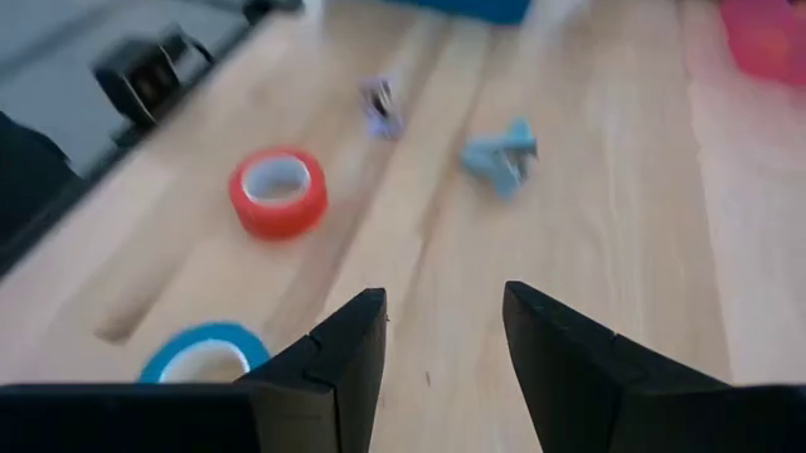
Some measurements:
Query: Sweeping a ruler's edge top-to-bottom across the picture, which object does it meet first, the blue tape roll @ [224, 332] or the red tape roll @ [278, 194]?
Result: The red tape roll
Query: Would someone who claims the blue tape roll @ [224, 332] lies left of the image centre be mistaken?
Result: No
